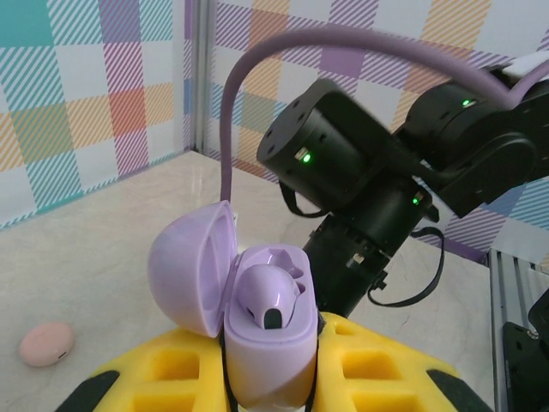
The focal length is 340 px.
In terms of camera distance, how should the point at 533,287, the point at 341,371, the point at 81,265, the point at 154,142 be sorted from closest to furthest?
the point at 341,371 < the point at 81,265 < the point at 533,287 < the point at 154,142

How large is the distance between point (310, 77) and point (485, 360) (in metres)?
0.590

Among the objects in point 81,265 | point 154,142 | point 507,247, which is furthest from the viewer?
point 154,142

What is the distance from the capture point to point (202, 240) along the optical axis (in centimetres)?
6.8

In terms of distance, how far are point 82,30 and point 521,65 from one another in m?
0.620

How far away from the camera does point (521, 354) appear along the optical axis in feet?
1.468

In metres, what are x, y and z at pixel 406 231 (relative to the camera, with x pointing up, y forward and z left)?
(-0.017, 0.233, -0.095)

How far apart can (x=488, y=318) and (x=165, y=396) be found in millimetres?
591

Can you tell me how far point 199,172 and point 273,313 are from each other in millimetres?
730

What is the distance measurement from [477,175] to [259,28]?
0.667 m

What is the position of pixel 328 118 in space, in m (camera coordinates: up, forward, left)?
(0.052, 0.198, -0.035)

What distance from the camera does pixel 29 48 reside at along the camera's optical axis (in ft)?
1.635

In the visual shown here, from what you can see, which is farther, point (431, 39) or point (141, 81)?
point (141, 81)

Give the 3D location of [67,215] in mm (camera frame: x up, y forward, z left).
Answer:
(-14, 578, 350)

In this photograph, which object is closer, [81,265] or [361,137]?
[361,137]

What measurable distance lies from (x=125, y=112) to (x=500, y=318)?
2.523 ft

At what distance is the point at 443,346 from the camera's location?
1.485 feet

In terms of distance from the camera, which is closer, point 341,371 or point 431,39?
point 341,371

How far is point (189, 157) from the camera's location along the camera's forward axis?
2.736 ft

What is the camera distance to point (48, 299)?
0.427 metres

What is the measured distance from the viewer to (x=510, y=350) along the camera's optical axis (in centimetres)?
45.2

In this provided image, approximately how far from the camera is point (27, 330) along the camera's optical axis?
38.7cm

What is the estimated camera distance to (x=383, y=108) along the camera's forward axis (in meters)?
0.672
